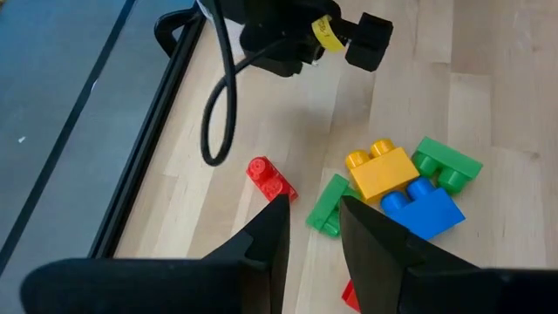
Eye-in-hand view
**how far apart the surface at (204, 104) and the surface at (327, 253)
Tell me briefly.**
Estimated: 0.270 m.

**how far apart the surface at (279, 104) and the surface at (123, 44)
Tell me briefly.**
Estimated: 1.767 m.

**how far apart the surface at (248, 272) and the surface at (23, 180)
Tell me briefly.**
Estimated: 1.985 m.

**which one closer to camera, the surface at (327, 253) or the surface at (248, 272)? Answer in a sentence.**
The surface at (248, 272) is closer to the camera.

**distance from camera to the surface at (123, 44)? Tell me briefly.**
About 1.726 m from the camera.

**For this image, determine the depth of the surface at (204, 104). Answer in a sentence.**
I'd estimate 0.419 m.

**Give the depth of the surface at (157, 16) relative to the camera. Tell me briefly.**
Around 1.768 m.

